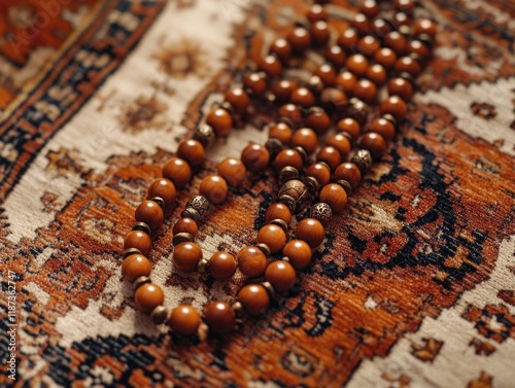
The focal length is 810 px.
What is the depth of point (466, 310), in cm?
25.1
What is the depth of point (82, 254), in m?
0.264
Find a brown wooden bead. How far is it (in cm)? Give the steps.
Pixel: (280, 275)
Edges: (272, 261), (289, 288)
Size in the image = sqrt((289 - 272)^2 + (288 - 261)^2) = 32 px
Physical size ≈ 1.0 cm
Depth = focal length * physical size / size in the image = 810 * 1.0 / 32 = 25.3 cm
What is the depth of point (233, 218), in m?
0.273
